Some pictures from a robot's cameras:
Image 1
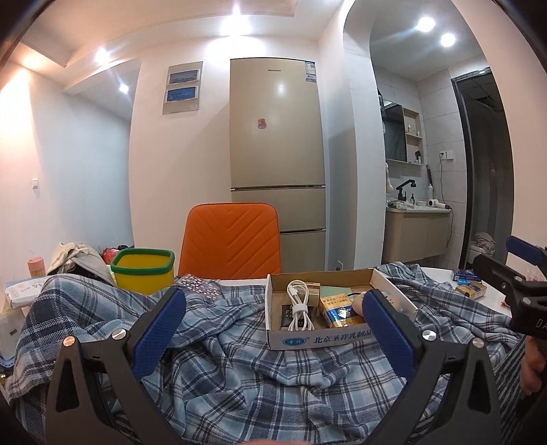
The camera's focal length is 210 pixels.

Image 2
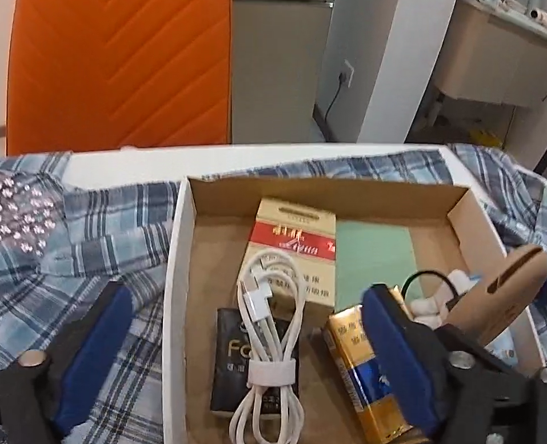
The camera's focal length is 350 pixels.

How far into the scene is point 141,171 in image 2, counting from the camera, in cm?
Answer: 29.4
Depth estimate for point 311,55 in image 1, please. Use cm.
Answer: 142.9
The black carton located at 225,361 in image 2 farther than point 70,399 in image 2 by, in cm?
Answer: 11.9
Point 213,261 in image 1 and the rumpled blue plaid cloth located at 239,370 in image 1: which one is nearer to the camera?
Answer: rumpled blue plaid cloth located at 239,370 in image 1
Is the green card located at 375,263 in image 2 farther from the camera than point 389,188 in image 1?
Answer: No
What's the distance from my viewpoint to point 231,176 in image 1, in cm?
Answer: 106.6
